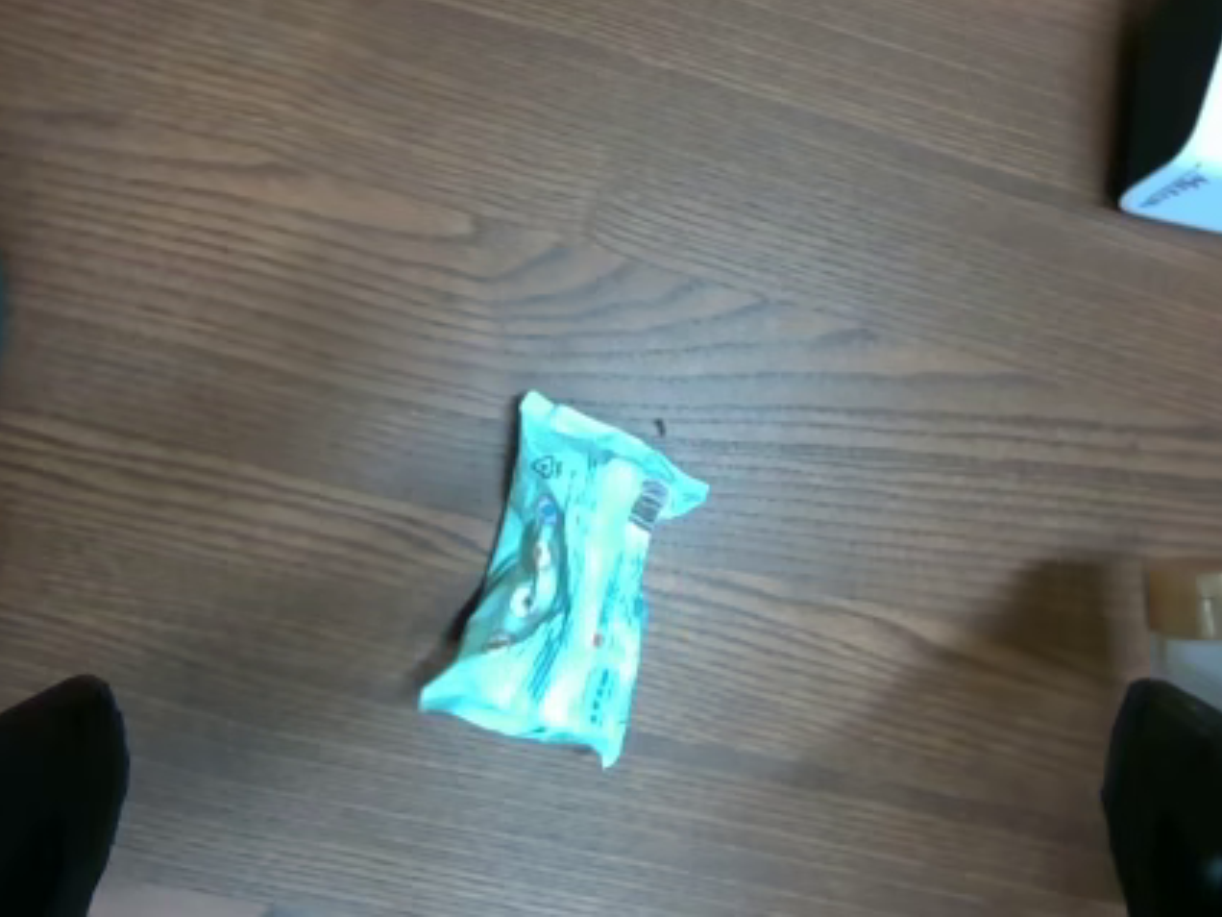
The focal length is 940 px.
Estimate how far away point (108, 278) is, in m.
0.36
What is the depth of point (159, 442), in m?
0.36
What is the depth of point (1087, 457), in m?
0.43
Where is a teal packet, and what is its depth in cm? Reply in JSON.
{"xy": [534, 684], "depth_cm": 34.8}
